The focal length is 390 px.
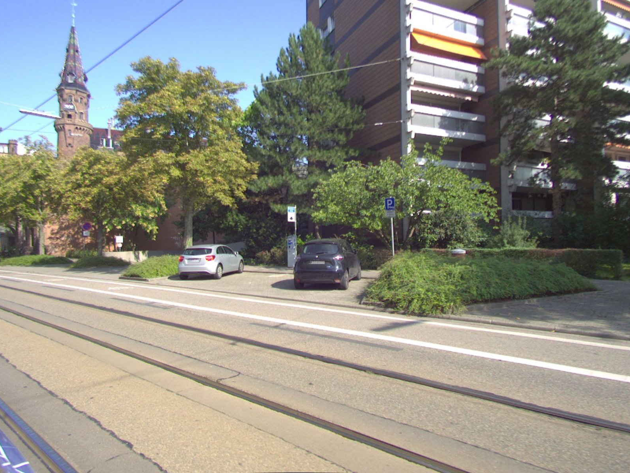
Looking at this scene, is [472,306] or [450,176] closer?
[472,306]

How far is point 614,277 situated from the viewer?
12681 mm

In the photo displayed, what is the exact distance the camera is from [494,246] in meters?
18.2

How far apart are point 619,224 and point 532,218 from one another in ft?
11.0

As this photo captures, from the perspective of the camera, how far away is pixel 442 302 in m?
8.15

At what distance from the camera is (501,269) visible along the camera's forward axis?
9432 millimetres

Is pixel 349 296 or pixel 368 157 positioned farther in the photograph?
pixel 368 157

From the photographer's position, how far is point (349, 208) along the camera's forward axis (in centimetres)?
2001

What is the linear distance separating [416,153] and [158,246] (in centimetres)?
4006

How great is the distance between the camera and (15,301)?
1079 cm

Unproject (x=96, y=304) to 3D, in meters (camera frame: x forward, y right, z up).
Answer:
(10.22, -5.80, -1.74)

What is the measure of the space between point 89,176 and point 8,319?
20526 mm

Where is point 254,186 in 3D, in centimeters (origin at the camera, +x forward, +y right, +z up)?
(2280, -356, 282)

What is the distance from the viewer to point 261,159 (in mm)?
23458

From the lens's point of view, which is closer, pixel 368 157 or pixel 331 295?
pixel 331 295

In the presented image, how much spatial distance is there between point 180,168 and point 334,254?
38.8ft

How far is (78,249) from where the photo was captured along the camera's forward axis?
1807 inches

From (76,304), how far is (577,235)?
19978mm

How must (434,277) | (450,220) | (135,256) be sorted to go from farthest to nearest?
(135,256) > (450,220) > (434,277)

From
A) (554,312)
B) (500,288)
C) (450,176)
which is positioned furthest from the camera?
(450,176)

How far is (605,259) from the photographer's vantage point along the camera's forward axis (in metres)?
12.7

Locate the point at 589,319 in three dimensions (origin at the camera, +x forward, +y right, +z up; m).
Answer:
(7.39, 5.01, -1.47)

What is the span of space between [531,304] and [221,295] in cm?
829
